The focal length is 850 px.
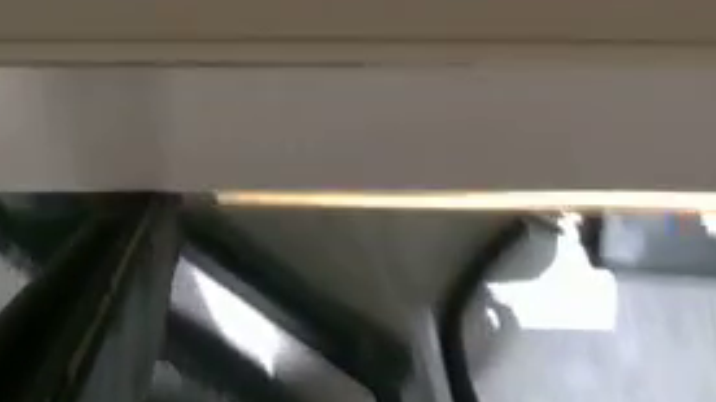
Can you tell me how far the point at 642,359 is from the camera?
2.124 feet

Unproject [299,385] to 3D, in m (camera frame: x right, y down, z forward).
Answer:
(-0.030, 0.099, 0.455)

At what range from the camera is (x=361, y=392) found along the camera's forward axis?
18.28 inches

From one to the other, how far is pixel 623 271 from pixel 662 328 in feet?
0.198

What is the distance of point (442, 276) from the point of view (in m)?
0.649

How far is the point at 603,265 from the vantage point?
624mm

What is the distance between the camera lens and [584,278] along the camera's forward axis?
63.0 centimetres

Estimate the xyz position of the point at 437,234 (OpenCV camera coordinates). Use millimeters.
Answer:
(61, 26, 641)

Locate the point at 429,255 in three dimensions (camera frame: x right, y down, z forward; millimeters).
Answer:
(56, 42, 646)

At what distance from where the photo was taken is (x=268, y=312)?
0.448 m

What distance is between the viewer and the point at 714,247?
1.989 feet

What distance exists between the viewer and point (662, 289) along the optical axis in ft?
2.043

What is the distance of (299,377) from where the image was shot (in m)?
0.454
